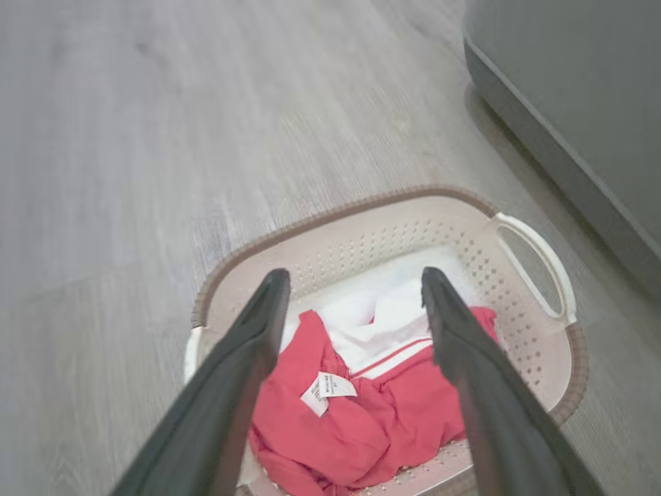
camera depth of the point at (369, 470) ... 28 cm.
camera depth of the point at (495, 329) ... 34 cm.
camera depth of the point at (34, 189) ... 53 cm.
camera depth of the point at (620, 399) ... 37 cm.
